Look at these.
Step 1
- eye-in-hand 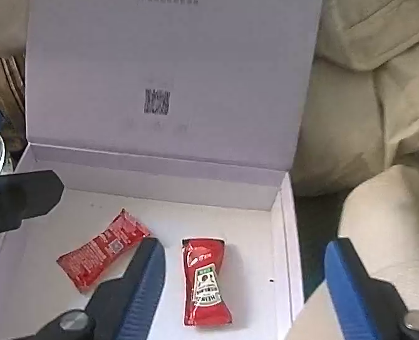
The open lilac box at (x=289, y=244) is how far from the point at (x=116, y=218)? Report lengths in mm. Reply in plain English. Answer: The segment joining the point at (x=116, y=218) and the open lilac box at (x=289, y=244) has a length of 144 mm.
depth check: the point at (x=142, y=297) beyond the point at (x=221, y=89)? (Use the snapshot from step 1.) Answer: No
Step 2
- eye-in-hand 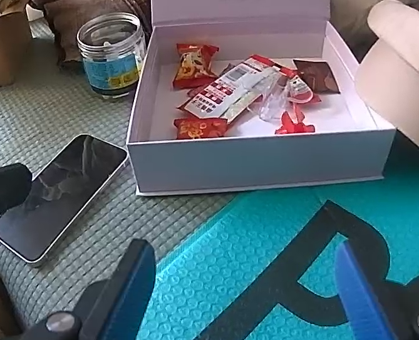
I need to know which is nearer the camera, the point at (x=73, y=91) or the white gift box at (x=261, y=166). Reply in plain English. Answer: Between the point at (x=73, y=91) and the white gift box at (x=261, y=166), the one more in the foreground is the white gift box at (x=261, y=166).
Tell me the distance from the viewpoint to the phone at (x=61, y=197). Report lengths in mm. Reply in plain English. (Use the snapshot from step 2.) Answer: Along the camera's viewing axis, the phone at (x=61, y=197) is 329 mm out.
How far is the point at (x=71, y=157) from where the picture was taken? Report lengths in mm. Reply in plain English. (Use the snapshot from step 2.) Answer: Seen from the camera, the point at (x=71, y=157) lies at a depth of 361 mm.
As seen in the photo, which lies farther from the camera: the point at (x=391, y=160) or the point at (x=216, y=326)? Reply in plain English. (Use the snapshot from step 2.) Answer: Comparing the point at (x=391, y=160) with the point at (x=216, y=326), the object at greater depth is the point at (x=391, y=160).
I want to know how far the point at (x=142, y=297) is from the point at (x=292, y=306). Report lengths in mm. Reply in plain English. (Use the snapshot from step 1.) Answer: A straight line from the point at (x=142, y=297) to the point at (x=292, y=306) would be 178 mm long.
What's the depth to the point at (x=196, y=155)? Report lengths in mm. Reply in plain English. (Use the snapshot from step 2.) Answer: Along the camera's viewing axis, the point at (x=196, y=155) is 300 mm out.
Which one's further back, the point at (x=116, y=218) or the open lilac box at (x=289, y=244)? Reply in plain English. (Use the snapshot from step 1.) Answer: Looking at the point at (x=116, y=218) and the open lilac box at (x=289, y=244), the one further back is the point at (x=116, y=218).
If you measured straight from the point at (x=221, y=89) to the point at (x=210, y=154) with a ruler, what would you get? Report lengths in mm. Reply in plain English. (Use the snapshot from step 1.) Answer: Measured in 3D, the distance from the point at (x=221, y=89) to the point at (x=210, y=154) is 52 mm.
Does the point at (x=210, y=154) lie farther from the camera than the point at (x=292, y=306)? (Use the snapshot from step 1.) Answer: Yes
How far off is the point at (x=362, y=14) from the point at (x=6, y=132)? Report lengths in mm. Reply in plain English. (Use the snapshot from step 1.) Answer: The point at (x=362, y=14) lies at a distance from the point at (x=6, y=132) of about 348 mm.
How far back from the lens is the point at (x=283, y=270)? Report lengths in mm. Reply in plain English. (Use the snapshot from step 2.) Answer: From the lens, the point at (x=283, y=270) is about 277 mm away.
